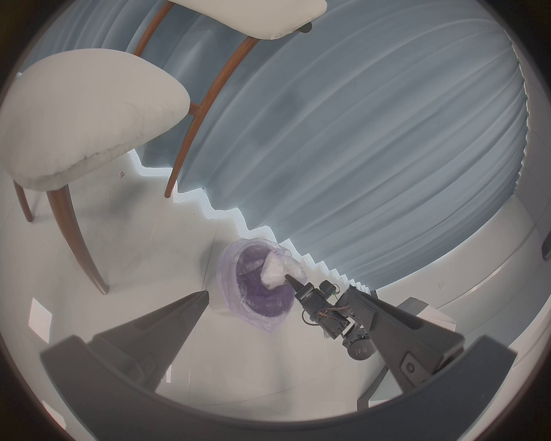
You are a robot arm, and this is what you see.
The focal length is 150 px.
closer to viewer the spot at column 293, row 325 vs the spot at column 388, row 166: the spot at column 388, row 166
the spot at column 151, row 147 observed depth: 0.434 metres
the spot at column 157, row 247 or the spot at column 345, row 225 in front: the spot at column 157, row 247
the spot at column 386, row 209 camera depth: 0.708 metres
